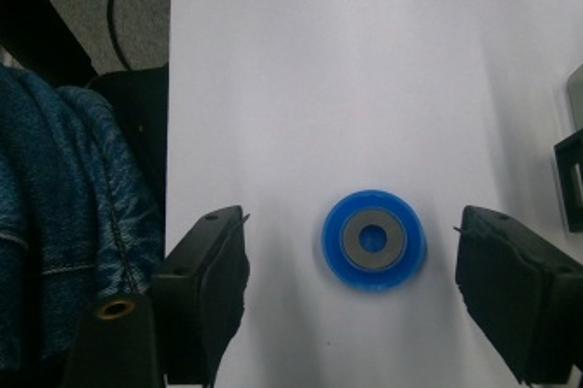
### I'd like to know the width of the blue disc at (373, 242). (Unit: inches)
The real-world width of the blue disc at (373, 242) is close to 1.1 in.

